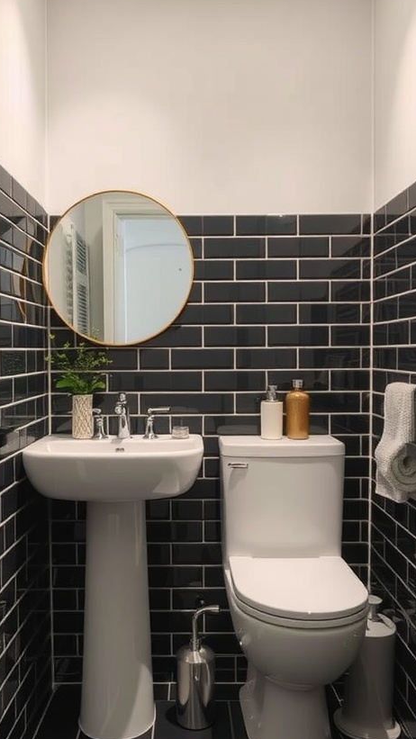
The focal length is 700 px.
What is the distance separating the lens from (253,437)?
7.95 ft

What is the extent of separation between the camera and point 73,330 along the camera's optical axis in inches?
97.1

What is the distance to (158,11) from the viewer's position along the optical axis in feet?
8.22

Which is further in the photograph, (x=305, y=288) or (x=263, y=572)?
(x=305, y=288)

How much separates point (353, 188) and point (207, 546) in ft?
4.49

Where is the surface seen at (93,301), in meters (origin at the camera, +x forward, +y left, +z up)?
(2.48, 0.40, 0.24)

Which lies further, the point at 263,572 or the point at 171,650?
the point at 171,650

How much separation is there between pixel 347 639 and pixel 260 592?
26 cm

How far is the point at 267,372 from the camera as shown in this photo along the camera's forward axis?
8.22ft

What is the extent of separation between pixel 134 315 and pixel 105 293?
0.13m

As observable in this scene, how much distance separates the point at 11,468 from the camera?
193 centimetres

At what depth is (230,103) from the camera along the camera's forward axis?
2510 mm

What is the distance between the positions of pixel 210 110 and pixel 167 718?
206 centimetres

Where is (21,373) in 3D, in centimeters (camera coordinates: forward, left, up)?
(208, 56, -1)

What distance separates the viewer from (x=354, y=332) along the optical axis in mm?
2511

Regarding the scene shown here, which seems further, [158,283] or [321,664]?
[158,283]

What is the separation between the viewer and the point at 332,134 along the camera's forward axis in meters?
2.52

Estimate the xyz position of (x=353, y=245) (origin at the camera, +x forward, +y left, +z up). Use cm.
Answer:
(252, -51, 44)

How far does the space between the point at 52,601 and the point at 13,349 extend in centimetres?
102

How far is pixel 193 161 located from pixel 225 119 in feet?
0.61

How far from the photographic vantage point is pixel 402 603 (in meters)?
2.12
